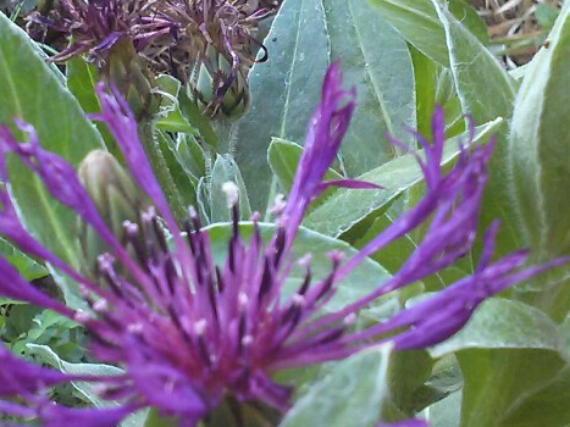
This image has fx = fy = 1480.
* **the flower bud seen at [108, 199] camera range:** 20.3 cm
